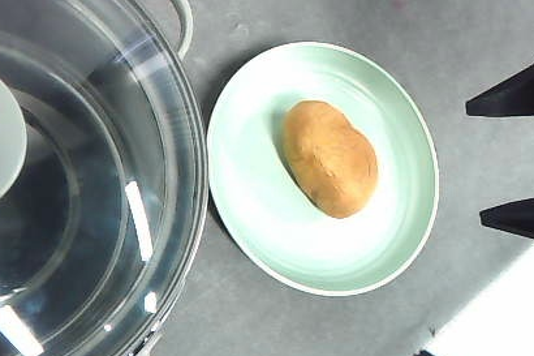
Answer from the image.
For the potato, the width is 60 mm.
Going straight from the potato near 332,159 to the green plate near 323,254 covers 82 mm.
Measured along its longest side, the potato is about 90 mm.
